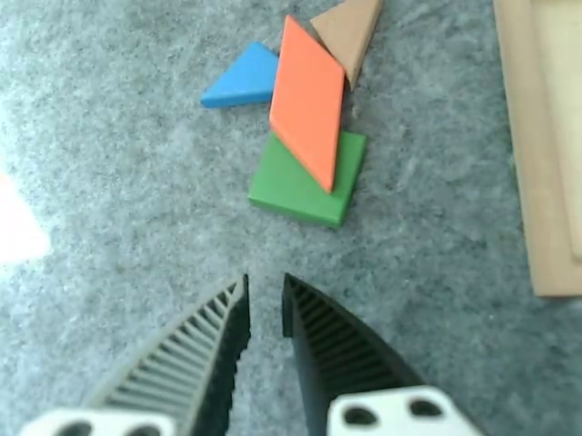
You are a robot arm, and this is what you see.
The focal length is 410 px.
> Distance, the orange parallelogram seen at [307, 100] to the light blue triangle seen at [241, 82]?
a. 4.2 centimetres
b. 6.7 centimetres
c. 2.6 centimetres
c. 2.6 centimetres
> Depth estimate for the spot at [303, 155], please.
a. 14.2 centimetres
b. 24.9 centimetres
a. 14.2 centimetres
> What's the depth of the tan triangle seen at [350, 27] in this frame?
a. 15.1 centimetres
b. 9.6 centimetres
a. 15.1 centimetres
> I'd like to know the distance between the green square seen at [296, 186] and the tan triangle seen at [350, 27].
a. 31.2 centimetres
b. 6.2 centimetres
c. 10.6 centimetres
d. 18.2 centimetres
b. 6.2 centimetres
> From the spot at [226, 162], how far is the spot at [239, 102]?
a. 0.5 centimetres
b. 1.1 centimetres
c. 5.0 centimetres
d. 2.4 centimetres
d. 2.4 centimetres
